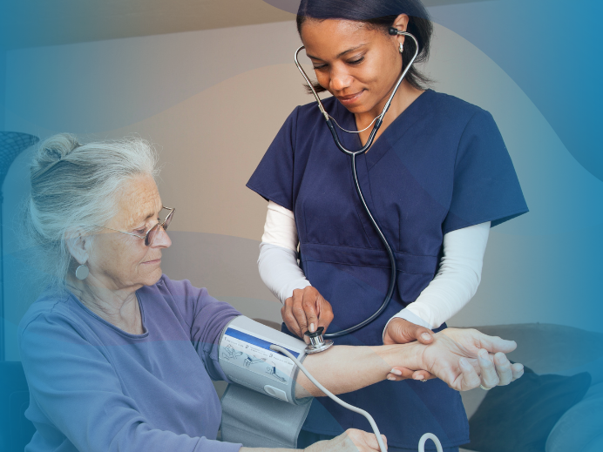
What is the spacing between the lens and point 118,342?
73cm

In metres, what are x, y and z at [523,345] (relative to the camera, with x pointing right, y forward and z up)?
(0.25, 0.55, -0.14)

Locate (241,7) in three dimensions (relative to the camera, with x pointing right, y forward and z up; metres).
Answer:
(-0.08, 0.64, 0.29)

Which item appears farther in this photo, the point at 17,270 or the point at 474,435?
the point at 474,435

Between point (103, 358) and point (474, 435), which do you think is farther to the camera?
point (474, 435)

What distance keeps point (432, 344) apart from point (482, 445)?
726 millimetres

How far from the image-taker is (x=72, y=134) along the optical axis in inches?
26.8

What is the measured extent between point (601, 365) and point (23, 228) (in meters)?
0.72

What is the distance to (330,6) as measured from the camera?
61 centimetres

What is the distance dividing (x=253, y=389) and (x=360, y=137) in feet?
1.46

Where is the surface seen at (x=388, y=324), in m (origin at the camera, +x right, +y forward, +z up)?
(0.12, 0.67, -0.14)

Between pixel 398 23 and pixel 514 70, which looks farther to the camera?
pixel 398 23

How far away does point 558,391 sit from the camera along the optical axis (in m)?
0.56

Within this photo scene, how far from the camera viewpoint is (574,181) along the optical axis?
1.65 ft

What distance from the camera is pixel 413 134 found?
0.74 m

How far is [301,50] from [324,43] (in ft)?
0.40

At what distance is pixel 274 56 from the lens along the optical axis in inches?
28.7

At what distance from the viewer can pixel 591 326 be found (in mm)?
495

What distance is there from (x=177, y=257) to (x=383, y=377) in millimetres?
361

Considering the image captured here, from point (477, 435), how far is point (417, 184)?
799 mm

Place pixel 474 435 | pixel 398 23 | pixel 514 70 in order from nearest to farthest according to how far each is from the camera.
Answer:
pixel 514 70, pixel 398 23, pixel 474 435

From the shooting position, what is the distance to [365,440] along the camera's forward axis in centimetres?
59

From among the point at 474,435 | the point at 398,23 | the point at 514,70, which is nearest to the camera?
the point at 514,70
